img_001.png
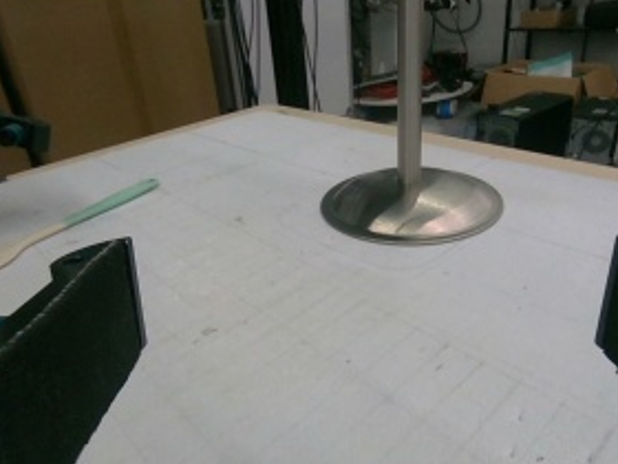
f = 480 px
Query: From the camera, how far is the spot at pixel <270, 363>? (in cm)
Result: That's 24.5cm.
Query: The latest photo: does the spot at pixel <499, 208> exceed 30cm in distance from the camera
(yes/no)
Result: Yes.
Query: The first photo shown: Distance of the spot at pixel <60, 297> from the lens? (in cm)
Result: The spot at pixel <60, 297> sits about 6.7cm away.
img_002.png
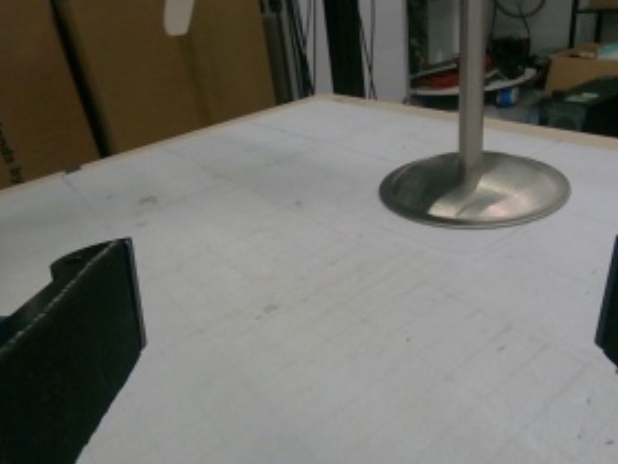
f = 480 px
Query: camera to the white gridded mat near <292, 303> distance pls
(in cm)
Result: That's 28.2cm.
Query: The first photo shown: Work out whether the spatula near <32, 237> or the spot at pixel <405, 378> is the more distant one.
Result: Probably the spatula near <32, 237>.
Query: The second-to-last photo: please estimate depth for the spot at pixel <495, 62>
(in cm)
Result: Around 305.0cm.
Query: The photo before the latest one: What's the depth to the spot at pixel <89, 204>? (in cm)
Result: 47.1cm from the camera.
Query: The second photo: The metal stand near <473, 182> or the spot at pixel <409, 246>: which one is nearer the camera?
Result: Should be the spot at pixel <409, 246>.
